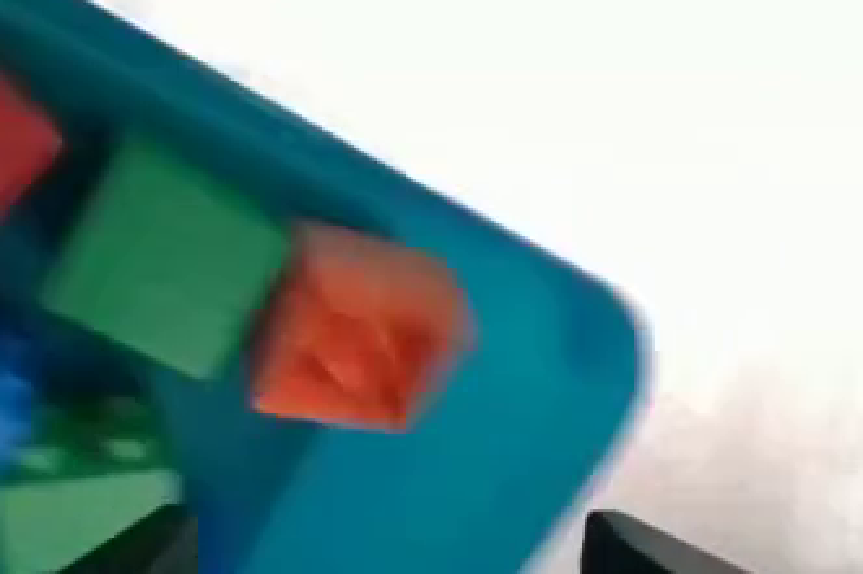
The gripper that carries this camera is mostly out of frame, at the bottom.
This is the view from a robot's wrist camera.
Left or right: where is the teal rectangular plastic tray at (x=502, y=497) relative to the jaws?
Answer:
It's right for the teal rectangular plastic tray at (x=502, y=497).
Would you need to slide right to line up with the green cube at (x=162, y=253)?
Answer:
No
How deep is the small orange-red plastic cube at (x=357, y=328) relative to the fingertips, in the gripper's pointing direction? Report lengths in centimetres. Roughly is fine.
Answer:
Something like 5 centimetres.
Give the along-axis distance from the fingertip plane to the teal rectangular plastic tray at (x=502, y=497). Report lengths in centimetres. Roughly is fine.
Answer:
Around 4 centimetres forward.
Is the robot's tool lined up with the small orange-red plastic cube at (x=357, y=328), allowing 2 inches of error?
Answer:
Yes
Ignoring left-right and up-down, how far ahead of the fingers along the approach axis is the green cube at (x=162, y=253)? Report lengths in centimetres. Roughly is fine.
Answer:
Looks like 4 centimetres.
